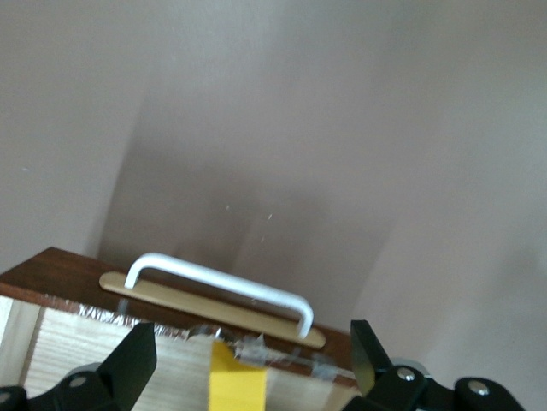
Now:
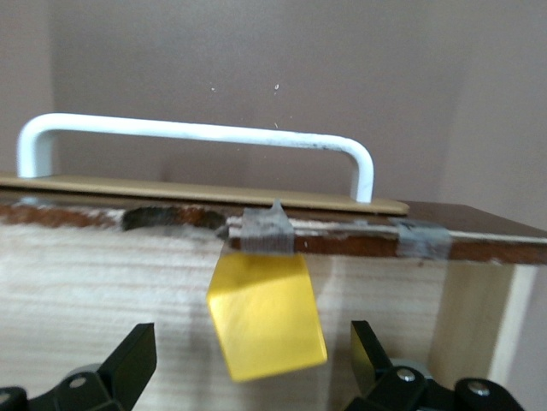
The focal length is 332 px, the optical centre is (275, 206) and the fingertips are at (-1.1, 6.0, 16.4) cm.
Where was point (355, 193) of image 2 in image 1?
[299, 331]
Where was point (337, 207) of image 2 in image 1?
[288, 338]
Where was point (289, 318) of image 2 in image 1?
[249, 391]
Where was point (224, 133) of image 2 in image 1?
[241, 288]
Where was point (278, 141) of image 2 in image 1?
[267, 299]
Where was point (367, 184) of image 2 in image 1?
[306, 328]
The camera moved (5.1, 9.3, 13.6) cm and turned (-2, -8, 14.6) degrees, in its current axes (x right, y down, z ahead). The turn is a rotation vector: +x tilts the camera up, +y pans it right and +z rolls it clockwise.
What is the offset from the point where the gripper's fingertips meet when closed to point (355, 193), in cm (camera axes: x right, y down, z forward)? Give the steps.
In image 1: (299, 331)
Lens distortion: small
Corrected for the turn = (299, 331) rotated by (2, 8, -14.6) degrees = (375, 305)
Parallax in y = 305 − 193 = 112 px
Pixels from centre = 305 − 206 = 99 px
Depth = (focal length × move down − pixels from centre × move ahead) ÷ parallax = (332 × 9.3 − 99 × 13.6) ÷ 112 = (3087.6 − 1346.4) ÷ 112 = 1741.2 ÷ 112 = 15.5 cm
Right of the camera = (x − centre x) × depth ÷ focal length = (355 − 275) × 15.5 ÷ 332 = 3.7 cm
Down from the camera = (y − centre y) × depth ÷ focal length = (193 − 206) × 15.5 ÷ 332 = -0.6 cm
Offset = (right, down, depth) − fingertips = (3.7, -0.6, 15.5) − (-1.1, 6.0, 16.4) = (4.8, -6.6, -0.9) cm
Between the fingers? no
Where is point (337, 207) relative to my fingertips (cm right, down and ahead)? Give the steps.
In image 1: (288, 338)
Lens distortion: small
Corrected for the turn = (288, 338) rotated by (2, 8, -14.6) degrees = (366, 314)
Parallax in y = 314 − 207 = 107 px
Pixels from centre = 314 − 206 = 108 px
Depth = (focal length × move down − pixels from centre × move ahead) ÷ parallax = (332 × 9.3 − 108 × 13.6) ÷ 107 = (3087.6 − 1468.8) ÷ 107 = 1618.8 ÷ 107 = 15.1 cm
Right of the camera = (x − centre x) × depth ÷ focal length = (337 − 275) × 15.1 ÷ 332 = 2.8 cm
Down from the camera = (y − centre y) × depth ÷ focal length = (207 − 206) × 15.1 ÷ 332 = 0.0 cm
Offset = (right, down, depth) − fingertips = (2.8, 0.0, 15.1) − (-1.1, 6.0, 16.4) = (3.9, -6.0, -1.3) cm
Between the fingers? no
